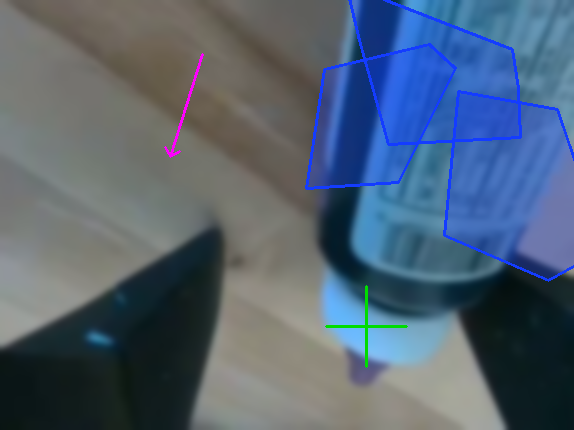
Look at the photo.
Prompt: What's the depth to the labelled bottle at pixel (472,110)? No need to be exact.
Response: 5 cm

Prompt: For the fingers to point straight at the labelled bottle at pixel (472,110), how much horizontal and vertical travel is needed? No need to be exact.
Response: 1 cm to the right, then 4 cm up

